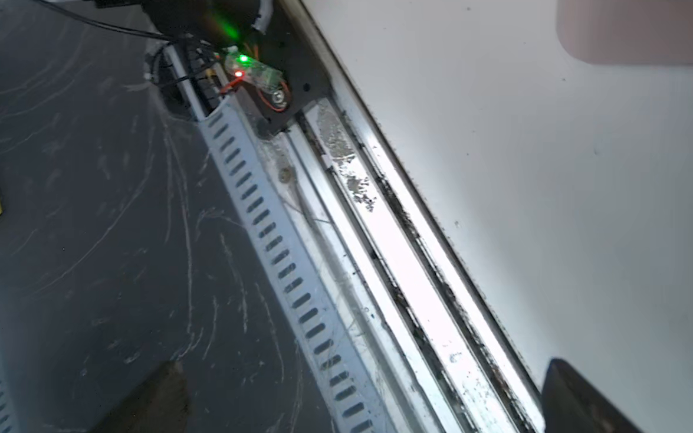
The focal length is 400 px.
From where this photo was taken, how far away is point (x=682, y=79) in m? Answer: 0.207
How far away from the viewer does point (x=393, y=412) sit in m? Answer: 0.278
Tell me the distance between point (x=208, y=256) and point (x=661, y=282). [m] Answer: 0.309
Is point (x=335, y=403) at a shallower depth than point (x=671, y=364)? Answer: Nope.
